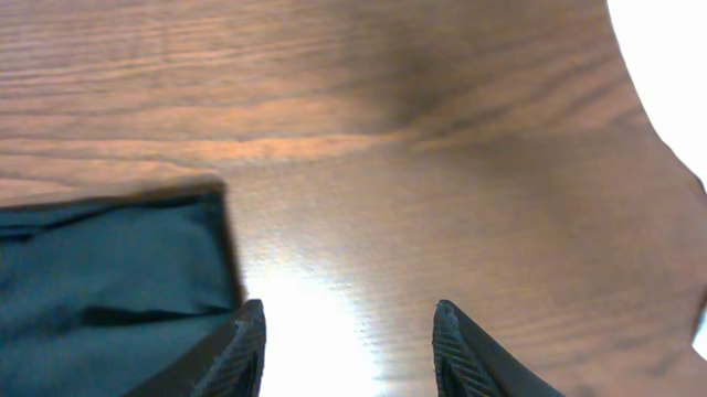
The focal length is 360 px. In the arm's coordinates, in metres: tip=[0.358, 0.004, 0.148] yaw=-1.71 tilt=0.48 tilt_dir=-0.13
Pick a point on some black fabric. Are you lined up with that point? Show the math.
Black fabric: at (116, 282)
Going straight down, the gripper lands at: (352, 258)
Offset right in the picture ≈ -0.166 m
Offset up in the picture ≈ -0.019 m
Picture right, in the arm's axes = (cos(yaw), sin(yaw)) = (cos(-1.71), sin(-1.71)) = (-0.139, -0.990)
Picture up, in the arm's axes = (-sin(yaw), cos(yaw)) = (0.990, -0.139)
Move = offset right · picture right + offset up · picture up = -0.166 · (-0.139, -0.990) + (-0.019) · (0.990, -0.139) = (0.004, 0.167) m
Goal = tip + move = (0.358, 0.004) + (0.004, 0.167) = (0.362, 0.171) m
Length of the move = √(0.004² + 0.167²) = 0.167 m
Lined up (within 0.02 m)? 0.167 ≥ 0.02, so no
